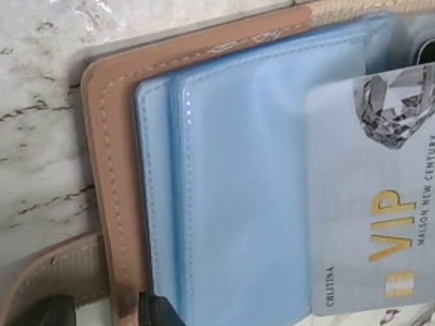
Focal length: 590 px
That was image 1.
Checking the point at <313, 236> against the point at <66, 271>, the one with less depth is the point at <66, 271>.
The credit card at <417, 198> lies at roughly 0.173 m from the camera.
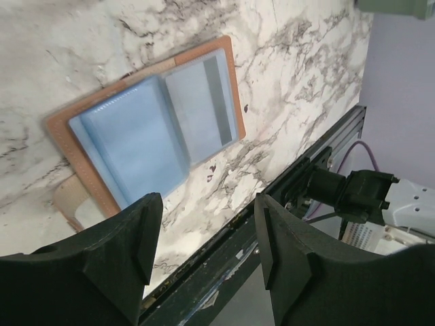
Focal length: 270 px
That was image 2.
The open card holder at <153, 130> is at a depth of 0.202 m.
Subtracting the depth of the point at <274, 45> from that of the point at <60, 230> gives -0.128 m.
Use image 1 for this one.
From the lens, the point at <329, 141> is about 0.157 m away.
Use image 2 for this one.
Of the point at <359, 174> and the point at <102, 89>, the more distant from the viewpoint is the point at <359, 174>.
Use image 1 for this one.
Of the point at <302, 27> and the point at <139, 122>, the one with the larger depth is the point at <302, 27>.
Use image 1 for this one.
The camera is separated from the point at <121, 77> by 0.122 m.
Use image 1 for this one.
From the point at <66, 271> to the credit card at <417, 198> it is 0.100 m.
